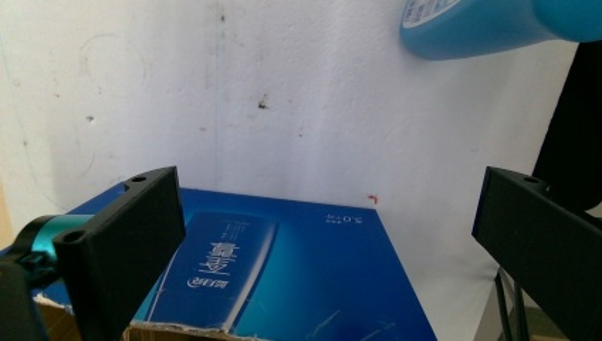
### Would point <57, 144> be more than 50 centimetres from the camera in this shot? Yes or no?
no

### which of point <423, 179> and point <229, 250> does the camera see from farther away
Between point <229, 250> and point <423, 179>, the one that lies farther from the camera is point <423, 179>.

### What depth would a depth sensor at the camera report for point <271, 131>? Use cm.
The distance between the lens and point <271, 131> is 27.7 centimetres.

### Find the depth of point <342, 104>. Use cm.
The range from the camera to point <342, 104> is 27.0 centimetres.

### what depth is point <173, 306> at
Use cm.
In camera coordinates, point <173, 306> has a depth of 15.3 centimetres.

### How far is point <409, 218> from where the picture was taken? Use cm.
In camera coordinates, point <409, 218> has a depth of 30.4 centimetres.

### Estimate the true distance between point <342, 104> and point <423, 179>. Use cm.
Taking depth into account, point <342, 104> and point <423, 179> are 10.6 centimetres apart.

